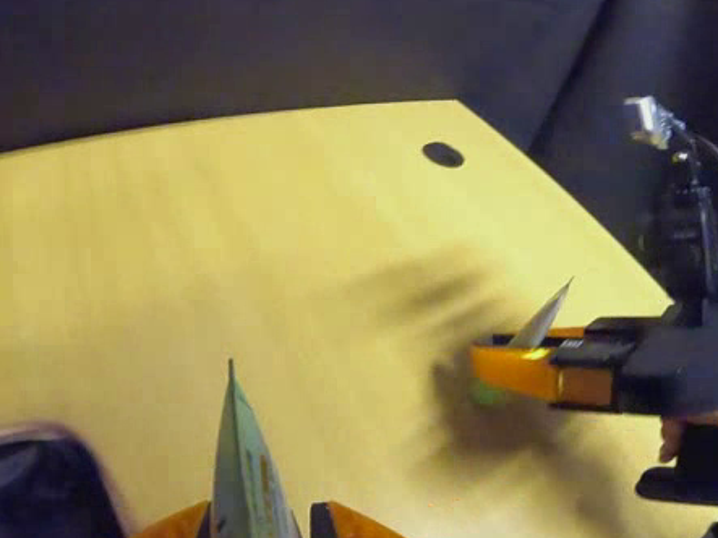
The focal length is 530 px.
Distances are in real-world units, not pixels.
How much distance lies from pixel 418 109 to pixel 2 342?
1.929 feet

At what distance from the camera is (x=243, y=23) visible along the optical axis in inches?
17.31

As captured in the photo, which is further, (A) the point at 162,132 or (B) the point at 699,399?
(A) the point at 162,132

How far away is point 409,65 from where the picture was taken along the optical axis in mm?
587

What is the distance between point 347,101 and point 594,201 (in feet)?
1.72

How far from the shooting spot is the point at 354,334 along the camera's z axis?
0.39 m

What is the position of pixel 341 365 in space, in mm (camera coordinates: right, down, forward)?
(-12, 78, 365)

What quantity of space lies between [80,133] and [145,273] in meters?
0.21

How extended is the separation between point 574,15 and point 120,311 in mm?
737

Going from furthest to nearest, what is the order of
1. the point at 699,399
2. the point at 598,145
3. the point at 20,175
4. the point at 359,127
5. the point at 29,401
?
the point at 598,145, the point at 359,127, the point at 20,175, the point at 29,401, the point at 699,399

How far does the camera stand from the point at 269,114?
571mm

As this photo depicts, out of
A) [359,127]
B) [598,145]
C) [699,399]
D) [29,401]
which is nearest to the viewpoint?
[699,399]

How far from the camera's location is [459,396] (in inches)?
14.41

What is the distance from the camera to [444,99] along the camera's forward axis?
0.68 metres

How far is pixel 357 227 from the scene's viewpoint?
0.48 metres

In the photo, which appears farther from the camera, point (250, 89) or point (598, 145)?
point (598, 145)

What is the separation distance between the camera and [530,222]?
0.55 meters

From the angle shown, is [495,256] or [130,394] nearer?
[130,394]

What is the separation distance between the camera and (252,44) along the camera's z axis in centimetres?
46.7

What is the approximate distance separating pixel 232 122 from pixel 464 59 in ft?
1.04

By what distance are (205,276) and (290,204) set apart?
0.409ft

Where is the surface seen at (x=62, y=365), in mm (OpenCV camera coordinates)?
(-201, 77, 308)

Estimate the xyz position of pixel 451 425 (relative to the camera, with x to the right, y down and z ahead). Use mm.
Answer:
(68, 124, 348)
